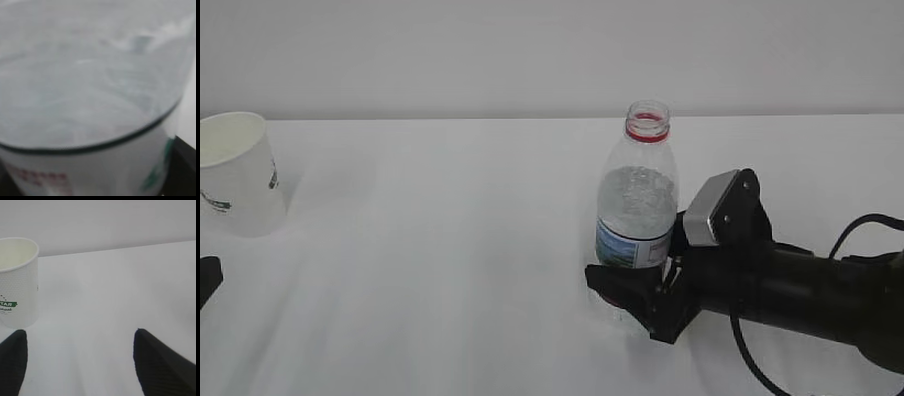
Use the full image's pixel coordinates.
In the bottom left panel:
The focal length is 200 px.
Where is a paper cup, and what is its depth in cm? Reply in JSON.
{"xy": [8, 281], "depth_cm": 23.9}
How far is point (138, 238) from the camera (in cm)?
53.2
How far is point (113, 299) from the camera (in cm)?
35.6
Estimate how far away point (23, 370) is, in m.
0.106
